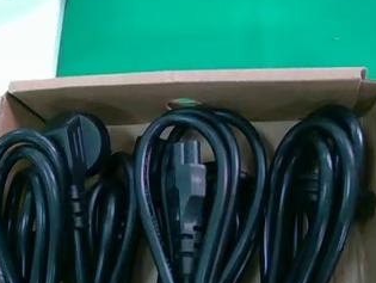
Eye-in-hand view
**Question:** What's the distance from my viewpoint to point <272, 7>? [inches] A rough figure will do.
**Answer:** About 11 inches

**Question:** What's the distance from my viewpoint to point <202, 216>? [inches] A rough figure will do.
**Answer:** About 8 inches

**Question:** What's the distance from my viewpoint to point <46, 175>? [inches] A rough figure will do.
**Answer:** About 8 inches

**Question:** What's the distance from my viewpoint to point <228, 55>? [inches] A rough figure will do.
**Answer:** About 11 inches

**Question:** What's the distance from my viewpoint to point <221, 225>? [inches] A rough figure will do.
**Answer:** About 8 inches

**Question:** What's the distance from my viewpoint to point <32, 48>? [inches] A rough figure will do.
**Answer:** About 11 inches

